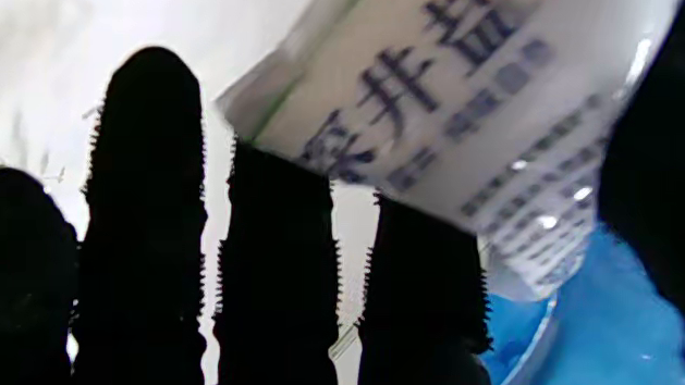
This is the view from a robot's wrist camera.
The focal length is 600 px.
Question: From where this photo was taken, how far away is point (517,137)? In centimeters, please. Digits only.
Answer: 7.6

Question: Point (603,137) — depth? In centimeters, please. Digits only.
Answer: 7.8

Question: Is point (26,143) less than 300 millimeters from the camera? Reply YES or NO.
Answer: NO

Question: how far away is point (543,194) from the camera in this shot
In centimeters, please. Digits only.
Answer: 8.0

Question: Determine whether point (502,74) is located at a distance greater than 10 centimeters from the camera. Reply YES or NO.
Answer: NO

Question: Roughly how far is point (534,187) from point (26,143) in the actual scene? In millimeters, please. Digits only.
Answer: 607

